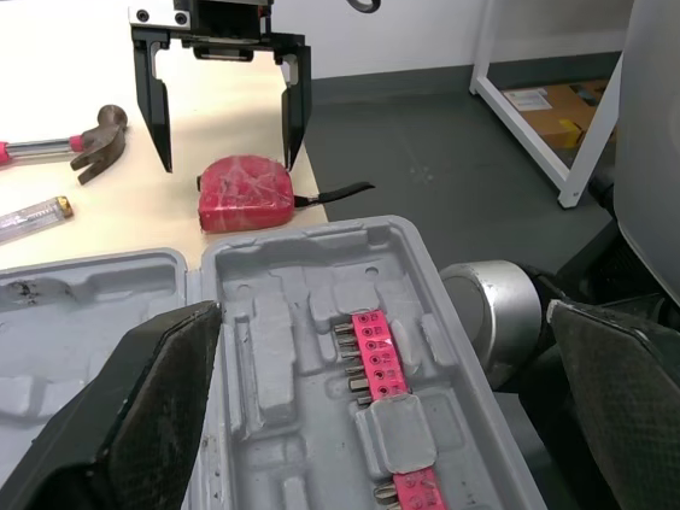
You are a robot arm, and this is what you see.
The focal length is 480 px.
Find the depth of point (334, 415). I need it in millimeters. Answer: 208
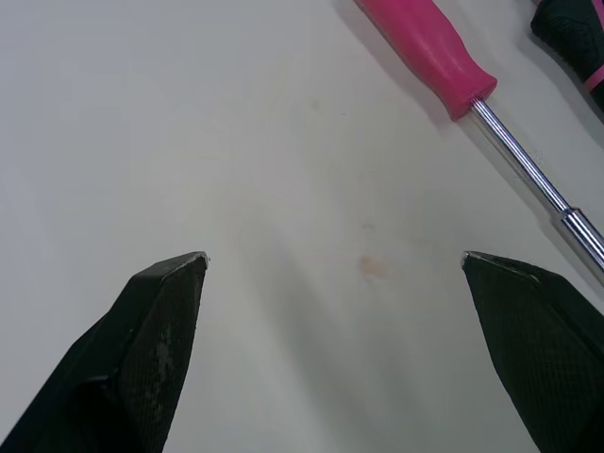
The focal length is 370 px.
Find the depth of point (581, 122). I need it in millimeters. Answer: 153
